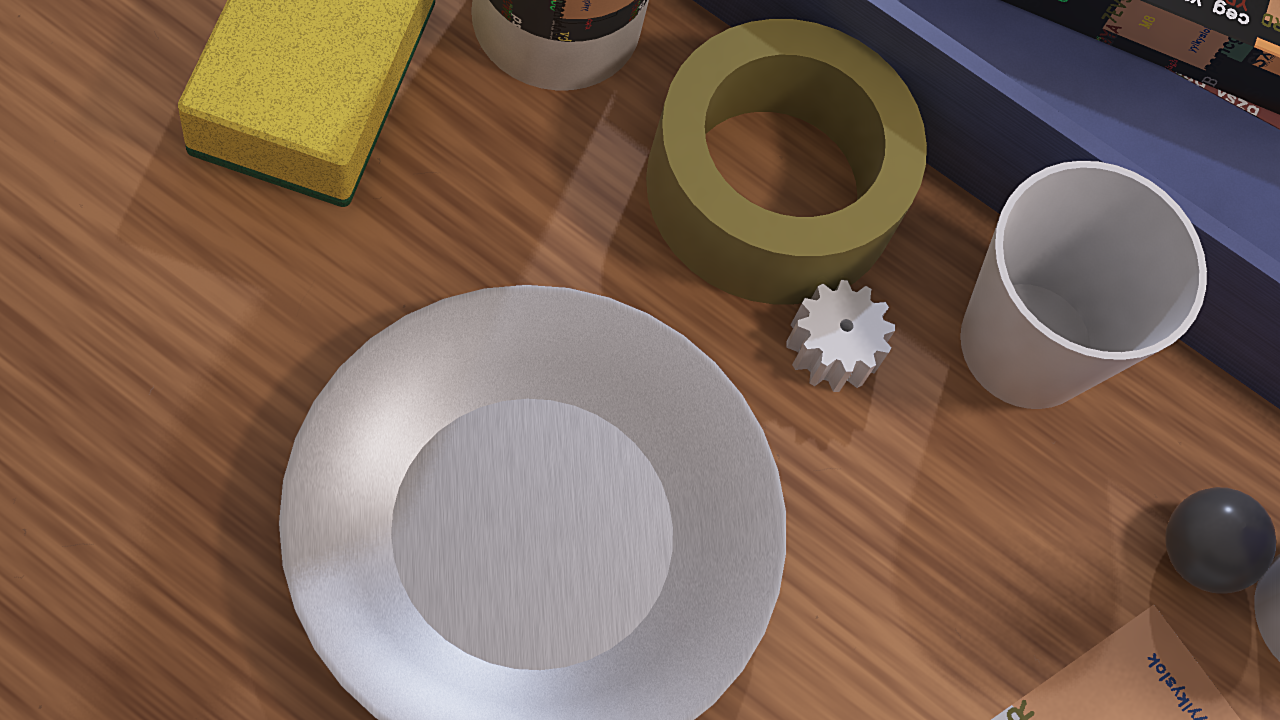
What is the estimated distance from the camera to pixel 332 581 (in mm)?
693

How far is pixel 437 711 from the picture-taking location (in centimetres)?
67.9

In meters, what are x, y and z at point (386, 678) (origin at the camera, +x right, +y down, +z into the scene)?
(-0.094, 0.118, 0.680)

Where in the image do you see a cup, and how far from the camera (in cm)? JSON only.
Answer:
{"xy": [1080, 283], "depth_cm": 78.2}

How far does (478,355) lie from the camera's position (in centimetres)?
73.9

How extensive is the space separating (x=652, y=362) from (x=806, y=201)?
0.369 feet

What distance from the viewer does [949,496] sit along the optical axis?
757 mm

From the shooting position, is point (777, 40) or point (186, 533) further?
point (777, 40)

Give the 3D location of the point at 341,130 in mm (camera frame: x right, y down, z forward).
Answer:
(-120, -92, 737)

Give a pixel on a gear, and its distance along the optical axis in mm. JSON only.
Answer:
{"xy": [840, 336], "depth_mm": 752}

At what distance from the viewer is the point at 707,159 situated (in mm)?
746

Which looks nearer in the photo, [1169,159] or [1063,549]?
[1063,549]

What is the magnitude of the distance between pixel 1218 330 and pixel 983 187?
11.7 centimetres

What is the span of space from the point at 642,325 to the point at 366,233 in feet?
0.41

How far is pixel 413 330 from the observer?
2.394 ft

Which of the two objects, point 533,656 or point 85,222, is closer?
point 533,656

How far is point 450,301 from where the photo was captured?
0.73m

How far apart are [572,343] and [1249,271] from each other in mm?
273

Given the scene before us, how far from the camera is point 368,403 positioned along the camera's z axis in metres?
0.72
